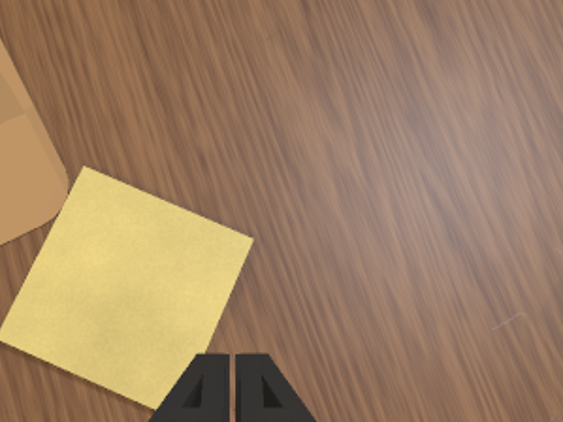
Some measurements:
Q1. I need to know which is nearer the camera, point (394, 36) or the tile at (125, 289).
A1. tile at (125, 289)

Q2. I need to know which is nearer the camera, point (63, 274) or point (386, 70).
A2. point (63, 274)

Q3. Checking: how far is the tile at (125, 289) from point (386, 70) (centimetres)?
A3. 10.8

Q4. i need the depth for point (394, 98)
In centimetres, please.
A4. 22.6

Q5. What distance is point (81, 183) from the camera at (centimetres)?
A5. 20.3

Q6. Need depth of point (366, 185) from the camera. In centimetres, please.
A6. 21.7

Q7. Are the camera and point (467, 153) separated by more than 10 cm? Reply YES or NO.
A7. YES

